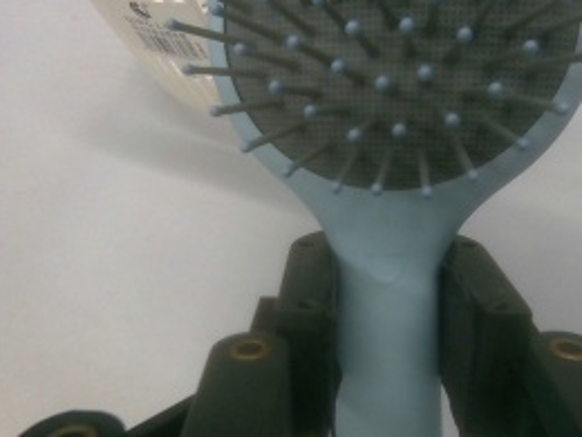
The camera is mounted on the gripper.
Pixel (245, 408) sits 5.7 centimetres from the camera.
Between pixel (263, 352) and pixel (267, 200), the one that comes first in depth is pixel (263, 352).
The distance between the lens and pixel (41, 274) is 23.1 centimetres.
From pixel (233, 270) to pixel (23, 384) it is 9.7 centimetres.
The estimated depth of pixel (95, 384) from the camera is 19.8 centimetres.
The distance from pixel (95, 384) to pixel (245, 408) is 16.4 centimetres.
